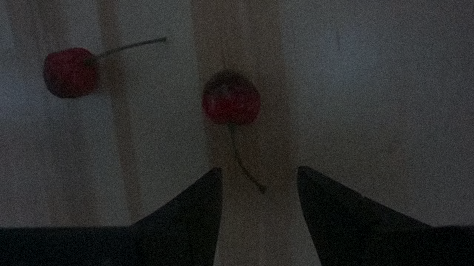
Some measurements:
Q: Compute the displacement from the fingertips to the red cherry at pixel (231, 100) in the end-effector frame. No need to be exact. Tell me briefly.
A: Should be 1 centimeter left, 4 centimeters up and 0 centimeters back.
